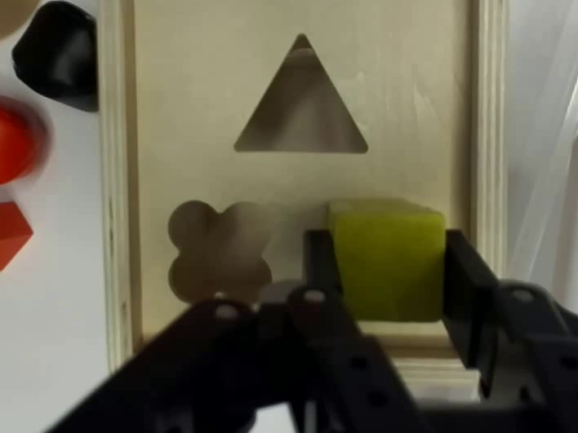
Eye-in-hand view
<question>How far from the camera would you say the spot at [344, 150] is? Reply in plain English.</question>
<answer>The spot at [344, 150] lies at roughly 21.6 cm from the camera.</answer>
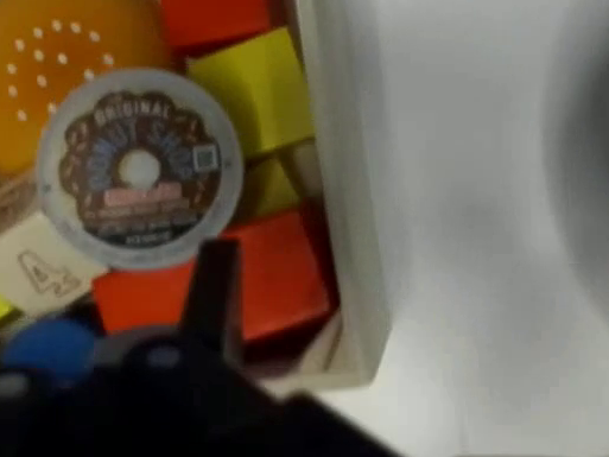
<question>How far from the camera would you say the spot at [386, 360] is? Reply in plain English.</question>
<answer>The spot at [386, 360] lies at roughly 26.9 cm from the camera.</answer>
